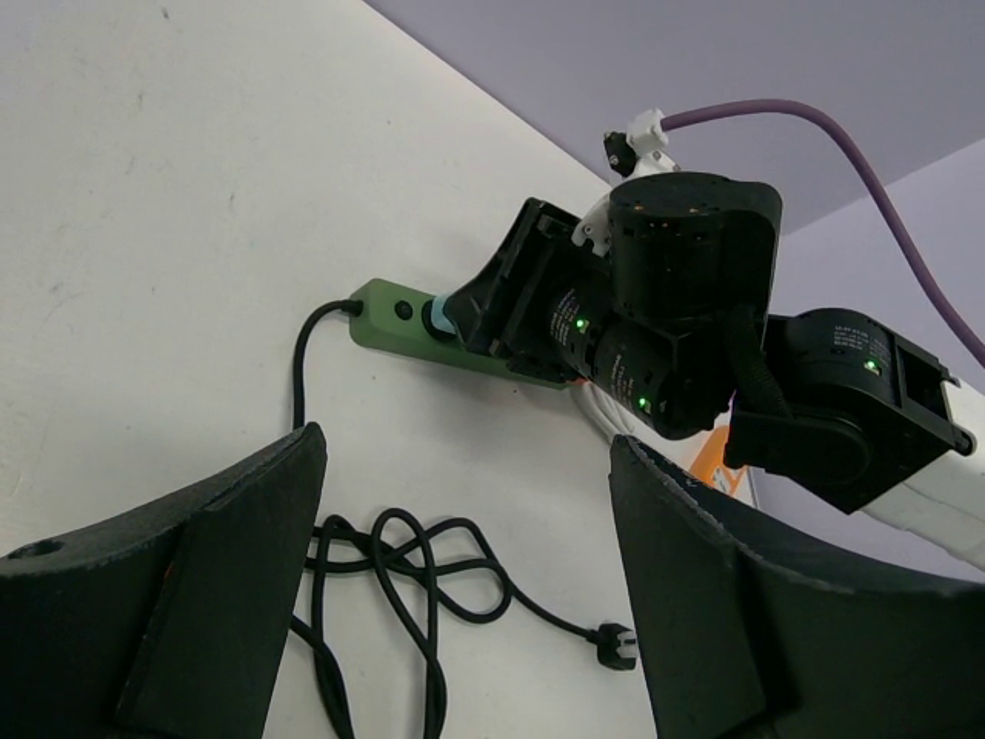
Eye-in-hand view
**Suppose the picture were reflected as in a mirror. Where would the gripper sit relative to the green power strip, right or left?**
left

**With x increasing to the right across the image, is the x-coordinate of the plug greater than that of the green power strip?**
yes

